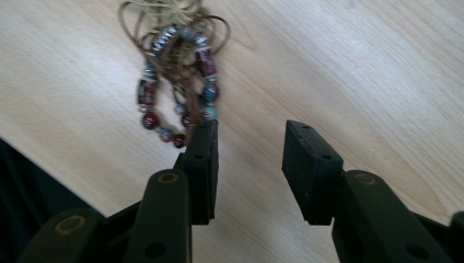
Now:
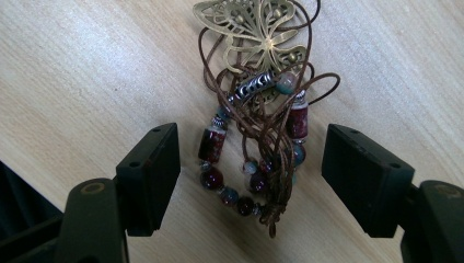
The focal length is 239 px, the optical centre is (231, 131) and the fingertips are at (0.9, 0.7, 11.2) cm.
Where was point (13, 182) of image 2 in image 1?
[6, 153]
